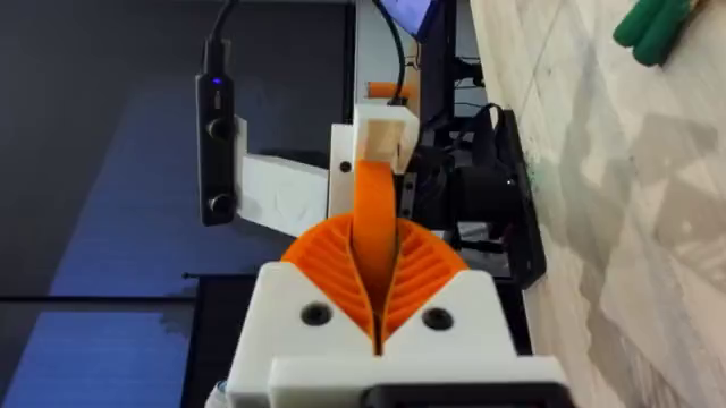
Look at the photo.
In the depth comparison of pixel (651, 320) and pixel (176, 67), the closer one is pixel (651, 320).
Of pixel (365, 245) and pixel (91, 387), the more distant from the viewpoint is pixel (91, 387).
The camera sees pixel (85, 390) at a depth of 2062 mm.
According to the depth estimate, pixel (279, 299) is 117 mm from the camera.
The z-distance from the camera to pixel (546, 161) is 390 mm.
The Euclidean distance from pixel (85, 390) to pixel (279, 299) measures 2561 mm.
